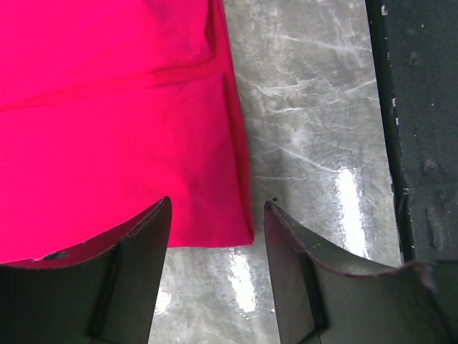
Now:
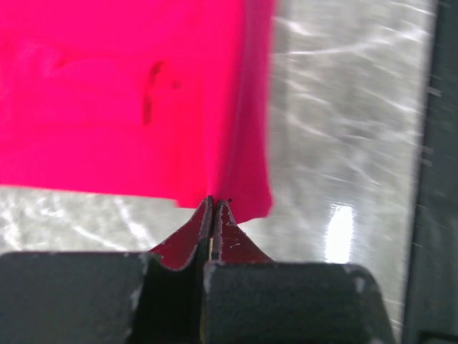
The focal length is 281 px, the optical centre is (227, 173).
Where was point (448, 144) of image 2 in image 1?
[424, 86]
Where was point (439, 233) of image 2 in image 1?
[443, 223]
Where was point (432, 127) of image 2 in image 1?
[394, 66]
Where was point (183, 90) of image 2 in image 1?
[39, 109]
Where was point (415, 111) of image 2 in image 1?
[363, 49]
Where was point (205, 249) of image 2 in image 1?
on the gripper
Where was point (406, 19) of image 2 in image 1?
out of view
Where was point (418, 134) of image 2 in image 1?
[377, 82]
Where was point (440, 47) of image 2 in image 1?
out of view
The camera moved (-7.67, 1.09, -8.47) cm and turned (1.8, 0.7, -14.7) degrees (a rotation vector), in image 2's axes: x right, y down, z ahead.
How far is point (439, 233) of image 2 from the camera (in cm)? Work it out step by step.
Match in image 1: (443, 223)
Lens distortion: small
Without the rotation = (443, 223) rotated by (-1.8, -0.7, 14.7) degrees = (419, 284)
Disparity in y = 284 − 233 = 51 px
Pixels from centre = 284 − 173 = 111 px
Depth = (focal length × move down − pixels from centre × move ahead) / disparity = (281 × 1.09 − 111 × (-8.47)) / 51 = (306.29 − (-940.17)) / 51 = 1246.46 / 51 = 24.4 cm
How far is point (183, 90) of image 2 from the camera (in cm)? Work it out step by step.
Match in image 1: (39, 109)
Lens distortion: small
Without the rotation = (39, 109) rotated by (-1.8, -0.7, 14.7) degrees = (57, 72)
Disparity in x = 57 − 183 = -126 px
Pixels from centre = 57 − 227 = -170 px
Depth = (focal length × move right − pixels from centre × move ahead) / disparity = (281 × (-7.67) − (-170) × (-8.47)) / (-126) = (-2155.27 − 1439.9) / (-126) = -3595.17 / (-126) = 28.5 cm
